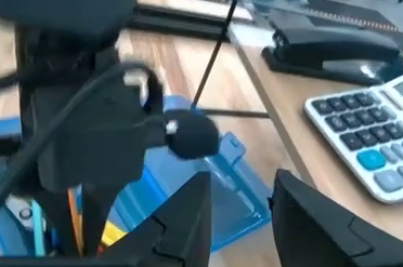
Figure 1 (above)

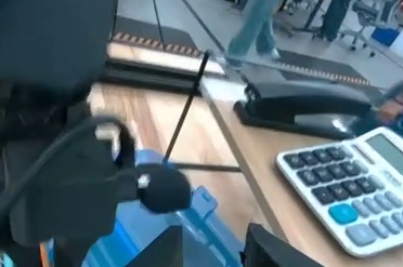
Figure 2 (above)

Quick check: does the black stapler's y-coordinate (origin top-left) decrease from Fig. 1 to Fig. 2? no
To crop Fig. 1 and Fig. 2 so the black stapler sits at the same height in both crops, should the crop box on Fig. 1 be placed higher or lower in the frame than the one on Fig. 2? higher
